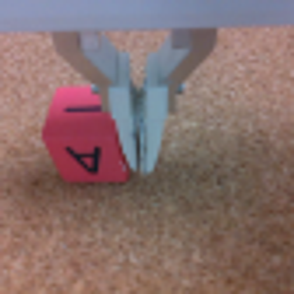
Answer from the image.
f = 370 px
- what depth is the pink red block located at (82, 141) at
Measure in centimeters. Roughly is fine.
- 16cm
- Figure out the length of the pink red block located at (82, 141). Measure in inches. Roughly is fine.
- 2in
